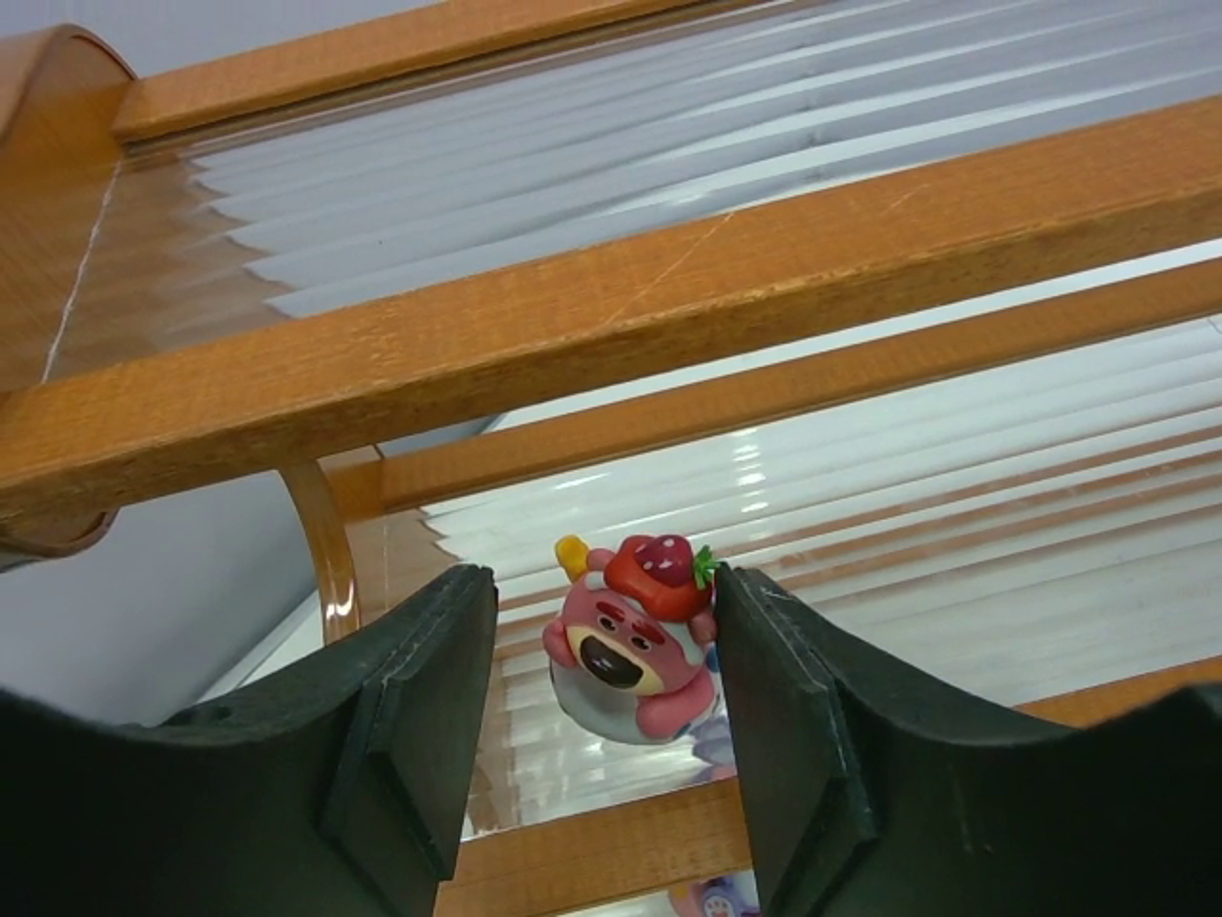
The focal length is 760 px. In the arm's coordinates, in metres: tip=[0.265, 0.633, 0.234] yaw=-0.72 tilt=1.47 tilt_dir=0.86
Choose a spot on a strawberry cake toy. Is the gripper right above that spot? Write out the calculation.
Strawberry cake toy: at (631, 639)
Going straight down, the gripper lands at: (592, 550)
Error right in the picture: about 0.007 m
Error up in the picture: about -0.016 m
Picture right, in the arm's axes = (cos(yaw), sin(yaw)) = (cos(-0.72), sin(-0.72)) = (0.752, -0.659)
Picture up, in the arm's axes = (-sin(yaw), cos(yaw)) = (0.659, 0.752)
Move = error right * picture right + error up * picture up = 0.007 * (0.752, -0.659) + (-0.016) * (0.659, 0.752) = (-0.005, -0.017) m
Target = tip + move = (0.265, 0.633) + (-0.005, -0.017) = (0.260, 0.616) m
Length of the move = sqrt((-0.005)^2 + (-0.017)^2) = 0.018 m
Lined up (within 0.02 m)? 0.018 < 0.02, so yes
